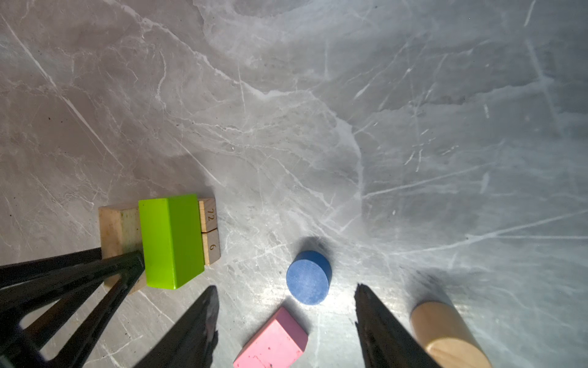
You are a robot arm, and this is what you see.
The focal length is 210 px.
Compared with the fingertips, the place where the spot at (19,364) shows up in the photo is lower.
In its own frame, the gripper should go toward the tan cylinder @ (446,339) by 7.9 centimeters right and 2.4 centimeters down.
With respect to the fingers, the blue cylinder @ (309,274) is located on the right.
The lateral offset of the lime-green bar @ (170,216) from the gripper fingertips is 8.0 centimeters left.
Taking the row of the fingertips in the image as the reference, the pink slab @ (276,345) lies below it.
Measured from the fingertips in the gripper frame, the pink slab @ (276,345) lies 0.7 centimeters left, 8.4 centimeters down and 2.2 centimeters forward.
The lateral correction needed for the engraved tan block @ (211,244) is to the left.
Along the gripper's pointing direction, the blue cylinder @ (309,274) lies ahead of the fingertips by 3.5 centimeters.
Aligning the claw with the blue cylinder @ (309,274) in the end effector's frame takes 1.6 centimeters right and 2.9 centimeters down.
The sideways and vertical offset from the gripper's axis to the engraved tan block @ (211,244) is 6.2 centimeters left and 3.7 centimeters down.
